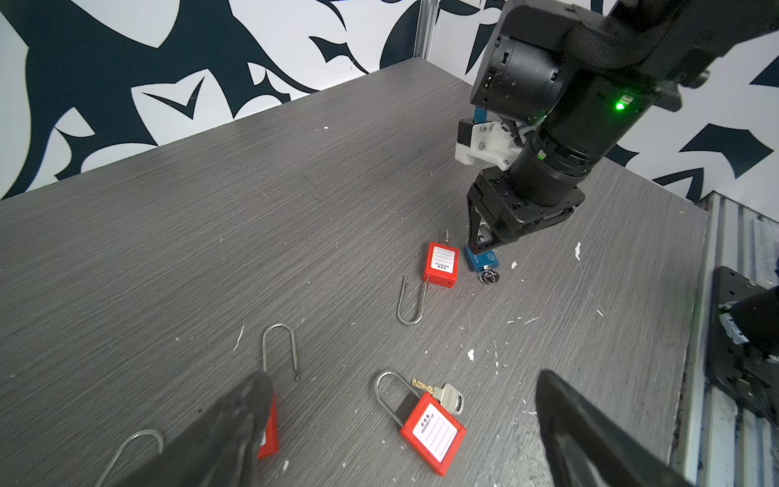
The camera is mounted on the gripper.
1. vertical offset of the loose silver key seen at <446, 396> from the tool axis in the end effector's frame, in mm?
It's 167 mm down.
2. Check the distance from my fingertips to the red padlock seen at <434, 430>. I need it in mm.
My estimate: 181 mm.
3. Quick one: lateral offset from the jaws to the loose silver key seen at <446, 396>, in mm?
Roughly 49 mm to the right.
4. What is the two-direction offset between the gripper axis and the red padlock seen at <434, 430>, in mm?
Go 32 mm to the right and 161 mm down.
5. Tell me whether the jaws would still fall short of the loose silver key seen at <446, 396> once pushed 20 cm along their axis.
No
